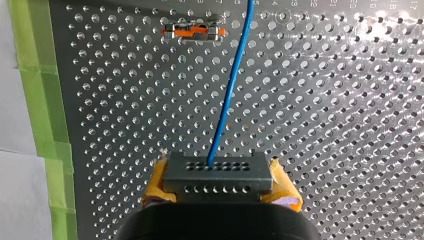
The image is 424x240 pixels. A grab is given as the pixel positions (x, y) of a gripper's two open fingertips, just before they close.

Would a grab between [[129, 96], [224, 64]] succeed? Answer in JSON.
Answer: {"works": false, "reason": "misses"}

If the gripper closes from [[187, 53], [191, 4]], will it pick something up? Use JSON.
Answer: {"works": true}

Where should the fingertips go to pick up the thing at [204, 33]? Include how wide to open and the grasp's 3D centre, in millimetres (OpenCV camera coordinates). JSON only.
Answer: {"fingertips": [[196, 54], [198, 5]], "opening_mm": 32, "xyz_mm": [-11, -67, 207]}

